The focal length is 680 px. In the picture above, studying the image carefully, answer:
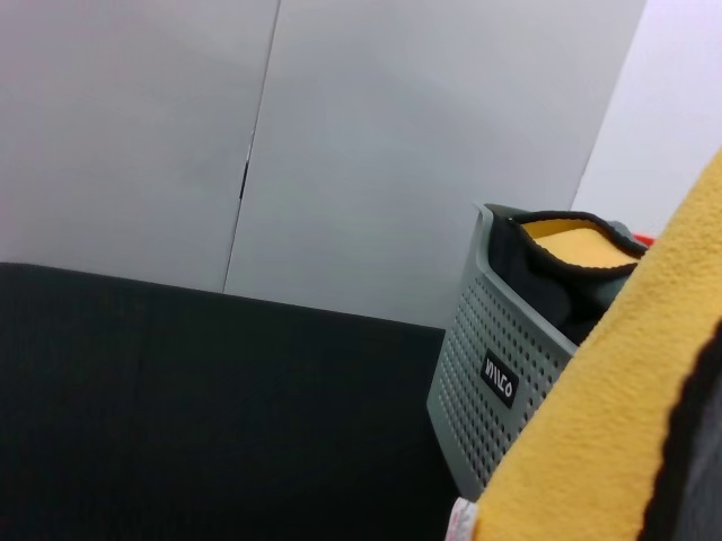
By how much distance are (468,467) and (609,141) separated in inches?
18.63

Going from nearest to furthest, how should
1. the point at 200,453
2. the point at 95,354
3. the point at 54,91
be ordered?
1. the point at 200,453
2. the point at 95,354
3. the point at 54,91

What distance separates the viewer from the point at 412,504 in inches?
18.67

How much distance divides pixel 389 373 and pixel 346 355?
48mm

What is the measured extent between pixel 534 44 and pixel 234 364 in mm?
472

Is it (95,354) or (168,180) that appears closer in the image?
(95,354)

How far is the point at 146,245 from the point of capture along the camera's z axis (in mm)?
736

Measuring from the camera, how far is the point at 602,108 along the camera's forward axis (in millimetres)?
797

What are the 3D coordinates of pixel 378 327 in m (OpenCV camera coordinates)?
(0.011, 0.063, 0.781)

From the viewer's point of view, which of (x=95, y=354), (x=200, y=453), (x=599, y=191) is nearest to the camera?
(x=200, y=453)

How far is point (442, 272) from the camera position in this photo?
2.702 feet

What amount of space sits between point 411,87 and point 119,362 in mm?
414

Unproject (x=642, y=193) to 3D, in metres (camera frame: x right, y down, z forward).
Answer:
(0.291, -0.085, 0.732)

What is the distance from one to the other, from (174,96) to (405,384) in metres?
0.370

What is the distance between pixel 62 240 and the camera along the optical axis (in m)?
0.713

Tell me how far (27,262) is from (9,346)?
0.206 metres

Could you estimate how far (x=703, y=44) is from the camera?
0.683 m

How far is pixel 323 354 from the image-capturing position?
2.200ft

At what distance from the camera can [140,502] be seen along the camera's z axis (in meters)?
0.403

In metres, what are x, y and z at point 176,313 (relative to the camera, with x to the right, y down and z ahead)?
(-0.187, 0.040, 0.668)

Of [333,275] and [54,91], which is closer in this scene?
[54,91]

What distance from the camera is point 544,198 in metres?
0.821

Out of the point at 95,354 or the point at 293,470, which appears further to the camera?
the point at 95,354
